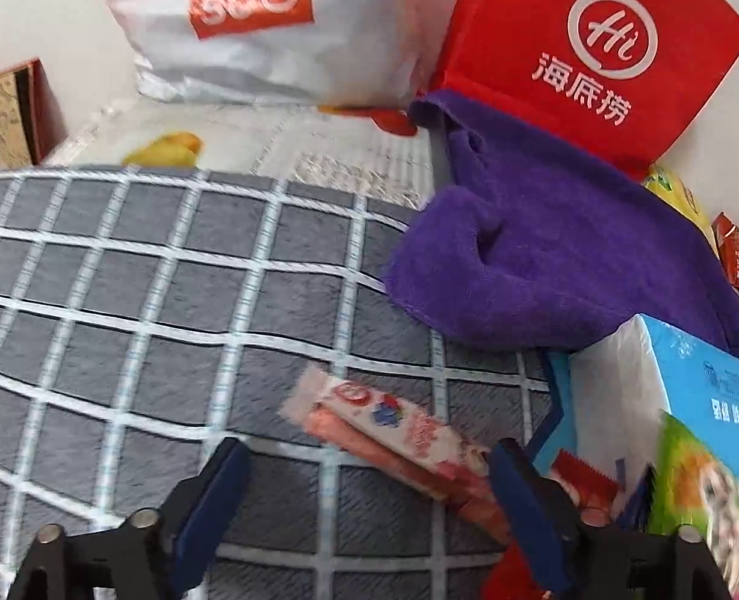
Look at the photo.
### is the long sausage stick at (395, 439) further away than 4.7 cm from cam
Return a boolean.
True

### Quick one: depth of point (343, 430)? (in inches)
Somewhere near 4.2 in.

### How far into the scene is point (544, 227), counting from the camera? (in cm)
Somewhere near 23.5 cm.

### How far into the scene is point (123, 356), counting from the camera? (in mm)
Around 123 mm.

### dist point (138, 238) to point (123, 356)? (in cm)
Just about 6.0 cm.

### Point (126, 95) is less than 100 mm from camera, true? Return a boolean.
False

